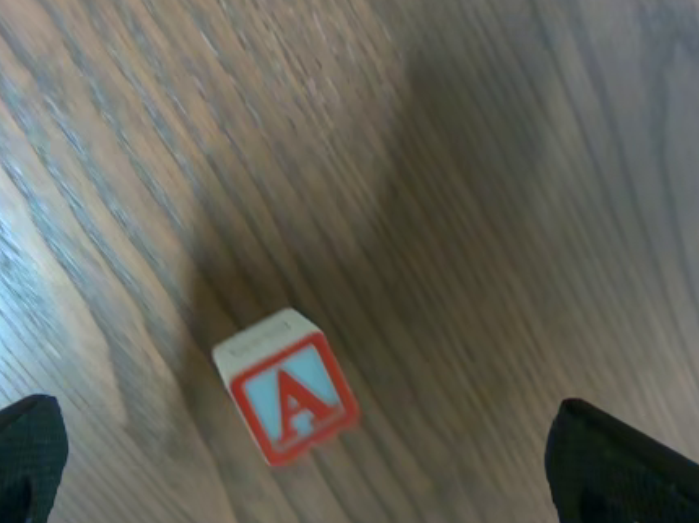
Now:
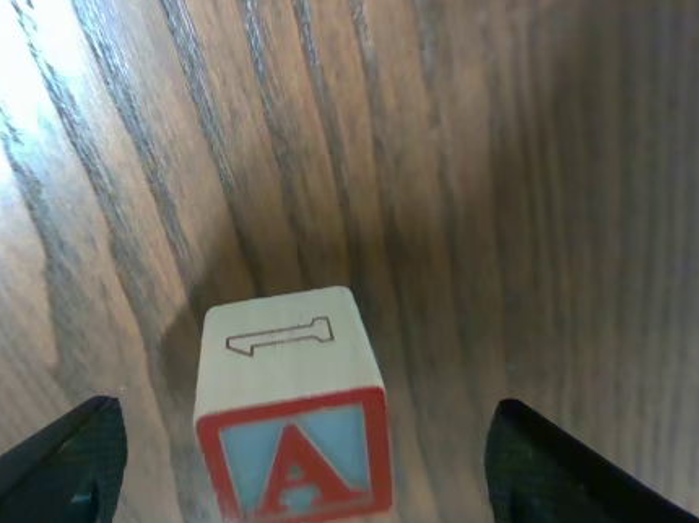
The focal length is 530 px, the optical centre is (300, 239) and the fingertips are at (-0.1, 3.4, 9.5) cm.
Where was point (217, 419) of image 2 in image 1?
[238, 378]
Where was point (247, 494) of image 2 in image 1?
[271, 428]
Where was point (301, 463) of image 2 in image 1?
[294, 396]
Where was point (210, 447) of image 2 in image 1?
[240, 400]
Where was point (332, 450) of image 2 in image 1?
[309, 381]
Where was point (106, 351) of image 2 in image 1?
[157, 400]
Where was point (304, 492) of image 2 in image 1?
[303, 416]
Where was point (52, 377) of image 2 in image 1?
[126, 432]
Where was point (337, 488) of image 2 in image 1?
[321, 408]
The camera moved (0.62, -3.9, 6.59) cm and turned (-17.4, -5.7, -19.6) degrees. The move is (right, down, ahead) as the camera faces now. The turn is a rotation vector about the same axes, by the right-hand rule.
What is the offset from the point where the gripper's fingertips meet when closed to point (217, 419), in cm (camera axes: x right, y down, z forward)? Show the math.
Same point in image 1: (238, 378)
Lens distortion: small
Without the rotation = (238, 378) rotated by (17.4, 5.7, 19.6) degrees = (277, 198)
Parallax in y = 198 - 419 = -221 px
Pixels from centre = 198 - 239 = -41 px
Depth = (focal length * move down - pixels from centre * move ahead) / parallax = (530 * (-3.9) - (-41) * 6.59) / (-221) = (-2067 - (-270.19)) / (-221) = -1796.81 / (-221) = 8.1 cm
Right of the camera = (x - centre x) * depth / focal length = (217 - 300) * 8.1 / 530 = -1.3 cm
Down from the camera = (y - centre y) * depth / focal length = (419 - 239) * 8.1 / 530 = 2.8 cm
Offset = (right, down, depth) - fingertips = (-1.3, 2.8, 8.1) - (-0.1, 3.4, 9.5) = (-1.2, -0.6, -1.4) cm
Between the fingers? maybe
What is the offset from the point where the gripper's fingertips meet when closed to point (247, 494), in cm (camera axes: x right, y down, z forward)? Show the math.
Same point in image 1: (271, 428)
Lens distortion: small
Without the rotation = (271, 428) rotated by (17.4, 5.7, 19.6) degrees = (292, 252)
Parallax in y = 252 - 494 = -242 px
Pixels from centre = 252 - 239 = 13 px
Depth = (focal length * move down - pixels from centre * move ahead) / parallax = (530 * (-3.9) - 13 * 6.59) / (-242) = (-2067 - 85.67) / (-242) = -2152.67 / (-242) = 8.9 cm
Right of the camera = (x - centre x) * depth / focal length = (247 - 300) * 8.9 / 530 = -0.9 cm
Down from the camera = (y - centre y) * depth / focal length = (494 - 239) * 8.9 / 530 = 4.3 cm
Offset = (right, down, depth) - fingertips = (-0.9, 4.3, 8.9) - (-0.1, 3.4, 9.5) = (-0.8, 0.9, -0.6) cm
Between the fingers? yes
